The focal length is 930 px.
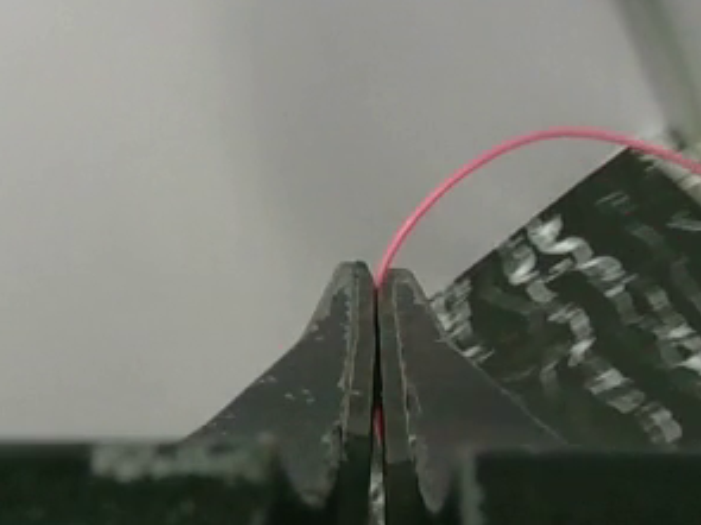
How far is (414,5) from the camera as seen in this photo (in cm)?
68.0

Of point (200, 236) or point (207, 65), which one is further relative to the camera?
point (200, 236)

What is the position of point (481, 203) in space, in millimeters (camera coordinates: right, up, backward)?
(119, 55, -842)

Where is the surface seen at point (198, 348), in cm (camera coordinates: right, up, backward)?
(-13.0, -7.2, -81.8)

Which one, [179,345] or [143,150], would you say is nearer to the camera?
[143,150]

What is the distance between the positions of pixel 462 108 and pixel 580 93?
0.120m

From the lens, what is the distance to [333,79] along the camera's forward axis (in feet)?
2.277

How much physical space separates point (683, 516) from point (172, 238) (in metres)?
0.714

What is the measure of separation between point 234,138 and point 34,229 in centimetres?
15.7

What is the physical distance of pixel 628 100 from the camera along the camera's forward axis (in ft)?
2.729

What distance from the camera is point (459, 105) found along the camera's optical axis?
2.494ft

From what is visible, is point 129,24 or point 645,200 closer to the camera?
point 129,24

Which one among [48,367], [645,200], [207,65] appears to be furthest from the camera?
[645,200]

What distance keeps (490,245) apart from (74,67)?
0.430m

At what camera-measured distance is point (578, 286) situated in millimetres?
812

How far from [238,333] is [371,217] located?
0.155 metres

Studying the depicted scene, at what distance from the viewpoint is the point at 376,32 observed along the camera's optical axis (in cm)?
68.2

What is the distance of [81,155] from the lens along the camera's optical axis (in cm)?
65.5

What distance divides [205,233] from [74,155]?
129 millimetres

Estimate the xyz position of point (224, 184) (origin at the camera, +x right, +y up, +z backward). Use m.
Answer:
(-0.096, 0.061, -0.718)

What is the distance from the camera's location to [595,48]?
776mm

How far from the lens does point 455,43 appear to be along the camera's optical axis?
0.716 meters

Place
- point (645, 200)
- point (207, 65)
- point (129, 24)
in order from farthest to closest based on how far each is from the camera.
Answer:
point (645, 200)
point (207, 65)
point (129, 24)
